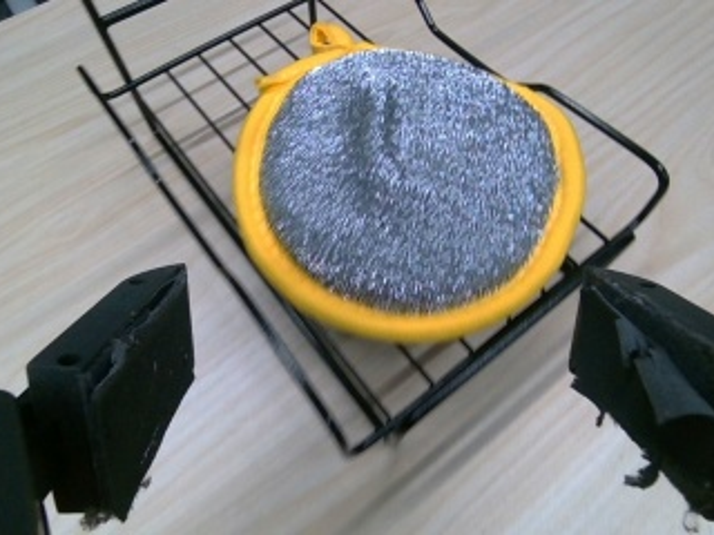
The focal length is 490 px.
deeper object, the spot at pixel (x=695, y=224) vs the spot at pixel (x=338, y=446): The spot at pixel (x=695, y=224).
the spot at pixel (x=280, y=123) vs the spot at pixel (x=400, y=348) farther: The spot at pixel (x=400, y=348).
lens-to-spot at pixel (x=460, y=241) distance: 15.3 cm.
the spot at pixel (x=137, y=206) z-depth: 23.0 cm.
